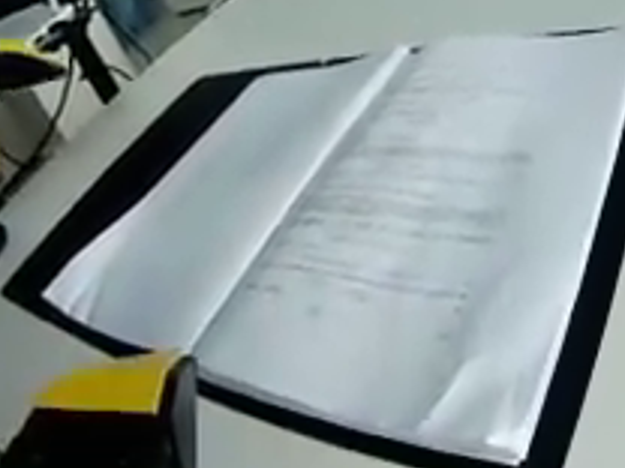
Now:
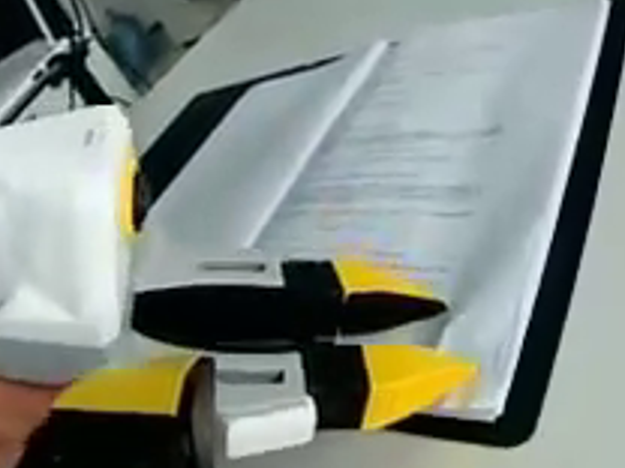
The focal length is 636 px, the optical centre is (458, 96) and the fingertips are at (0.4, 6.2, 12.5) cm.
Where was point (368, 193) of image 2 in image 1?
[384, 208]
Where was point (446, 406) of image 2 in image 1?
[464, 444]
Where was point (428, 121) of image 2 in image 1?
[450, 139]
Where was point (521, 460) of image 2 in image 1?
out of view
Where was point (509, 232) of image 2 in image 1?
[534, 267]
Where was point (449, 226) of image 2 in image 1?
[470, 252]
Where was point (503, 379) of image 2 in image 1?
[526, 423]
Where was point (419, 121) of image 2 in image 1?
[441, 138]
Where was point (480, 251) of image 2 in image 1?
[503, 283]
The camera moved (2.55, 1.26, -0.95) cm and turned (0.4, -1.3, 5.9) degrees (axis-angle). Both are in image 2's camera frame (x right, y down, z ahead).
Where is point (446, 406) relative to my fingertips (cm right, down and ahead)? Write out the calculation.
In image 1: (464, 444)
Lens distortion: too large to triangulate
Depth by eye ~ 21.7 cm
Right of the camera ~ -0.5 cm
Down from the camera ~ 11.6 cm
From the fingertips = (right, down, depth) - fingertips = (-0.5, 11.6, 21.7) - (0.4, 6.2, 12.5) = (-0.9, 5.4, 9.2) cm
Between the fingers? no
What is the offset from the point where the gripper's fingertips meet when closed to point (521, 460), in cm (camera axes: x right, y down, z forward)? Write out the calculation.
In image 1: out of view, so can't triangulate
Depth by eye ~ 19.2 cm
Right of the camera ~ 2.1 cm
Down from the camera ~ 12.5 cm
From the fingertips = (right, down, depth) - fingertips = (2.1, 12.5, 19.2) - (0.4, 6.2, 12.5) = (1.7, 6.3, 6.7) cm
Between the fingers? no
